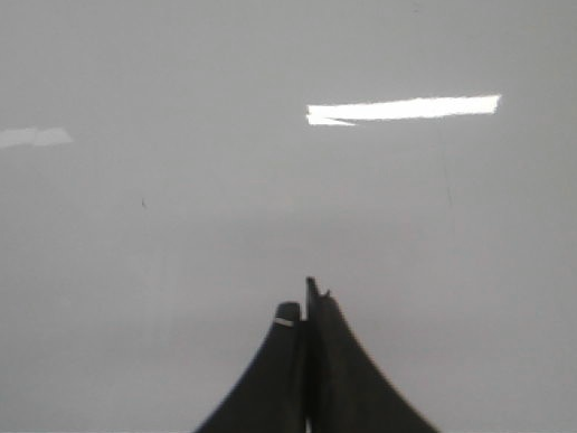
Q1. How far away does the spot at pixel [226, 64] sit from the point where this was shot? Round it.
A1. 0.35 m.

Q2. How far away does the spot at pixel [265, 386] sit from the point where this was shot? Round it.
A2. 0.08 m.

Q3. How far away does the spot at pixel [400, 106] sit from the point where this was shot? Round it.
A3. 0.34 m.

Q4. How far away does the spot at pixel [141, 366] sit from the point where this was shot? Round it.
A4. 0.38 m.

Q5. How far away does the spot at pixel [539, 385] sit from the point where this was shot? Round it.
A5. 0.36 m.

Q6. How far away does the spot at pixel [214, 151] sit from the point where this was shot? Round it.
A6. 0.36 m.

